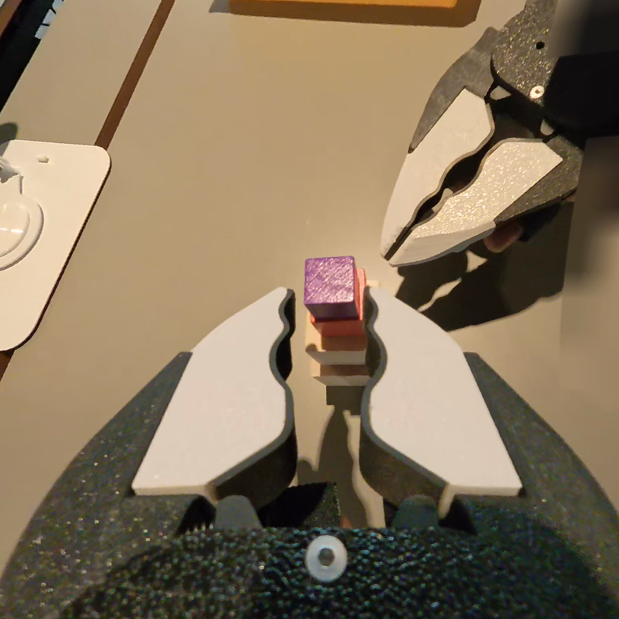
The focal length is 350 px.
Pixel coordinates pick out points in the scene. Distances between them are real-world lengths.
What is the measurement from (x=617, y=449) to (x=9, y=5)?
2103 mm

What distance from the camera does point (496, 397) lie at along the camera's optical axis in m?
0.079

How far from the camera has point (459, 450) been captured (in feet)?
0.220

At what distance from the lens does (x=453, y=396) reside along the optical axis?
80 millimetres

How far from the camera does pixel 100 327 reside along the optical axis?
1.055ft

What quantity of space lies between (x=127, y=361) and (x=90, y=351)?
0.039m

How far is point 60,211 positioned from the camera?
1.230 ft

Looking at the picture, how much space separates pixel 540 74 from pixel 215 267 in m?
0.256

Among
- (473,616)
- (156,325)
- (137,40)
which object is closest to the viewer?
(473,616)

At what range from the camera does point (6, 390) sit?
1.054ft

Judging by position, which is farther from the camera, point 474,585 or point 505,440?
point 505,440

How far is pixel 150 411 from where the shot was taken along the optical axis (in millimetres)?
79

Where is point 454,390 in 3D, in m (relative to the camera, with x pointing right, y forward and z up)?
(0.035, 0.081, -0.020)

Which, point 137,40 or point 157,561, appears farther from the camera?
point 137,40

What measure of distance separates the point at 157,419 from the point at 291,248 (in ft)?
0.788

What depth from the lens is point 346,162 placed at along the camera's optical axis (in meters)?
0.321

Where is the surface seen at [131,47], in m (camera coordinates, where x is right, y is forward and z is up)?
(-0.210, 0.443, 0.310)

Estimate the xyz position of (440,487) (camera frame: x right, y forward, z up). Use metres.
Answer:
(0.024, 0.061, -0.033)

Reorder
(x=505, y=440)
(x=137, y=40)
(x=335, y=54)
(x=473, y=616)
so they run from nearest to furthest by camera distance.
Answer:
(x=473, y=616) → (x=505, y=440) → (x=335, y=54) → (x=137, y=40)

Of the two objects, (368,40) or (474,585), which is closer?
(474,585)

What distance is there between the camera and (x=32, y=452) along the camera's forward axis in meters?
0.296

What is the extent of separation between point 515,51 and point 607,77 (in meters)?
0.042

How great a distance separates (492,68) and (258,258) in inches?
8.09
